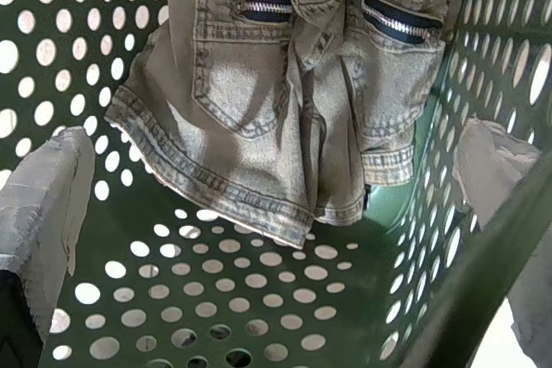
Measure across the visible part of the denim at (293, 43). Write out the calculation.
True size ≈ 20.4 cm
Edges: (170, 14), (433, 77)
Size in the image = √((433 − 170)² + (77 − 14)²) = 270 px
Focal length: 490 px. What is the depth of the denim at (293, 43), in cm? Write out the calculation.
Distance from the camera = focal length × true size ÷ size in the image = 490 × 20.4 ÷ 270 = 37.0 cm
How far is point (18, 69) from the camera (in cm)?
25.8
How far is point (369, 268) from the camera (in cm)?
40.7
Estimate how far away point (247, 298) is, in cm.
36.4
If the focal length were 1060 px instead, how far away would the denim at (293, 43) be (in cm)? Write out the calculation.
Distance from the camera = focal length × true size ÷ size in the image = 1060 × 20.4 ÷ 270 = 80.1 cm
